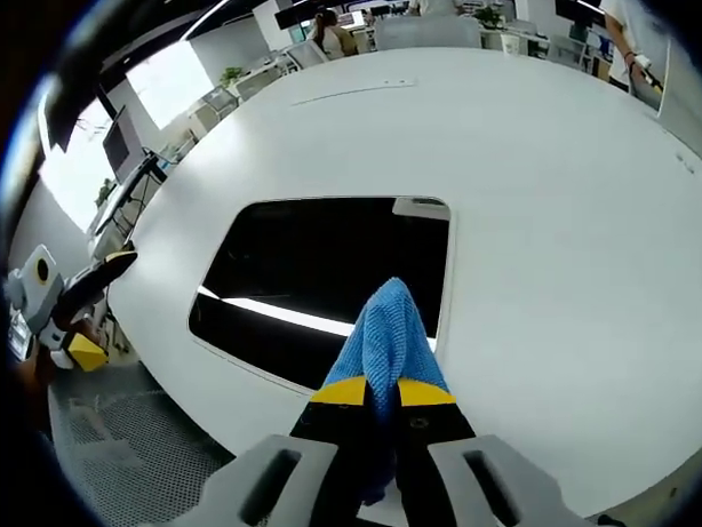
**Question:** Measure the straight-line distance from the blue cloth at (388, 338) to the point at (374, 414). Report lengths in m.
**Answer:** 0.034 m

**Question:** Measure the straight-line distance from the point at (368, 108) to the point at (236, 397). Report lengths in m.
**Answer:** 0.420 m

**Question:** Measure the straight-line distance from the point at (492, 312) to the point at (516, 233). Report lengths in m.
**Answer:** 0.069 m

**Question:** Measure the straight-line distance from the point at (207, 389) to the point at (441, 210). Report lengths in m.
**Answer:** 0.243 m

**Question:** Can you tell me whether the point at (236, 397) or the blue cloth at (388, 338) is closer to the camera?
**Answer:** the blue cloth at (388, 338)

**Question:** what depth is the point at (374, 414) at
Report lengths in m.
**Answer:** 0.086 m

**Question:** Which of these two is further from the camera: the point at (516, 233), the point at (368, 108)?
**Answer:** the point at (368, 108)

**Question:** closer one? the point at (492, 312) / the point at (207, 389)
**Answer:** the point at (492, 312)

